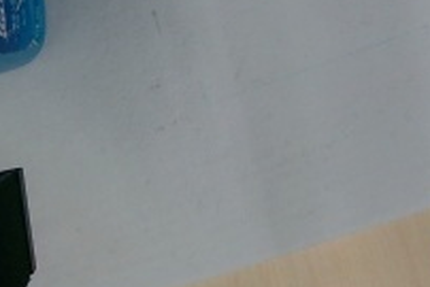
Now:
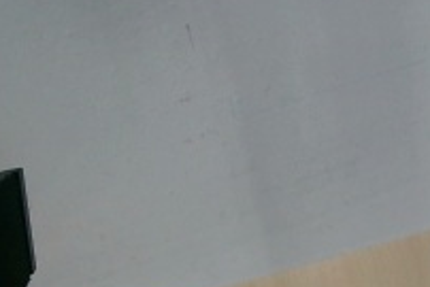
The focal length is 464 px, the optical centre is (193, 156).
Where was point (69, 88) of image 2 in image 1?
[39, 79]
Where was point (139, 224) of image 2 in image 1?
[116, 215]
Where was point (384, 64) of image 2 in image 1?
[354, 44]
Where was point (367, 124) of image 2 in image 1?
[341, 105]
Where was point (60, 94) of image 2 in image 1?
[31, 85]
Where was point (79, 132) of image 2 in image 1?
[52, 123]
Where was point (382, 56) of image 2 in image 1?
[352, 35]
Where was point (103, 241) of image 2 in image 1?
[81, 234]
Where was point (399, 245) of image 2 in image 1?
[385, 231]
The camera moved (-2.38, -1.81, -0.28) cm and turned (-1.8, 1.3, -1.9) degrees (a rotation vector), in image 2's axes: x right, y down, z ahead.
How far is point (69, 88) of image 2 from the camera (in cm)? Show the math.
In image 1: (39, 79)
Lens distortion: small
Corrected for the turn = (39, 79) rotated by (1.8, -1.3, 1.9) degrees = (29, 58)
Shift in x = 29 - 69 = -40 px
Pixels from centre = 29 - 193 = -164 px
Depth = (focal length * move right - pixels from centre * move ahead) / shift = (464 * (-2.38) - (-164) * (-0.28)) / (-40) = (-1104.32 - 45.92) / (-40) = -1150.24 / (-40) = 28.8 cm
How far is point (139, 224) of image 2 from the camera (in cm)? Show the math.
In image 1: (116, 215)
Lens distortion: small
Corrected for the turn = (116, 215) rotated by (1.8, -1.3, 1.9) degrees = (104, 198)
Shift in x = 104 - 139 = -35 px
Pixels from centre = 104 - 193 = -89 px
Depth = (focal length * move right - pixels from centre * move ahead) / shift = (464 * (-2.38) - (-89) * (-0.28)) / (-35) = (-1104.32 - 24.92) / (-35) = -1129.24 / (-35) = 32.3 cm
